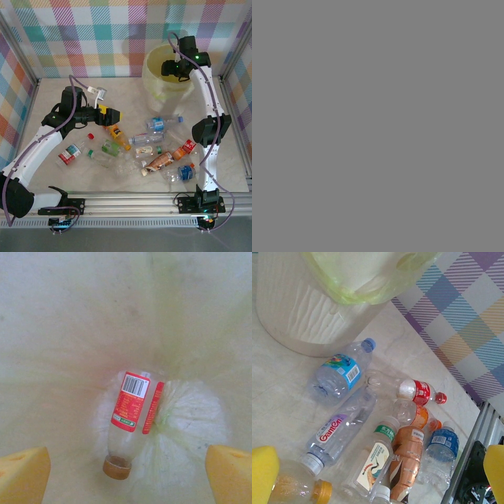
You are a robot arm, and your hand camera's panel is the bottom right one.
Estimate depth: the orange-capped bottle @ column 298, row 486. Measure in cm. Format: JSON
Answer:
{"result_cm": 27.1}
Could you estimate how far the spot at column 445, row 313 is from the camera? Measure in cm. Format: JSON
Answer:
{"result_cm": 71.1}
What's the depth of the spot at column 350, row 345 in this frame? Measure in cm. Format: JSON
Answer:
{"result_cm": 45.6}
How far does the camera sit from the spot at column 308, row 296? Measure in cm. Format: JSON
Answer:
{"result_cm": 29.7}
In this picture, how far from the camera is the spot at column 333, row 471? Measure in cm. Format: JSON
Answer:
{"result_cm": 34.4}
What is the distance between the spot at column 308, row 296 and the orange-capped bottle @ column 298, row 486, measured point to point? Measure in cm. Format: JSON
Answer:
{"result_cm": 26.3}
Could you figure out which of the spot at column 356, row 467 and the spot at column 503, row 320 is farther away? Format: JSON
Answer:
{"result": "spot at column 503, row 320"}
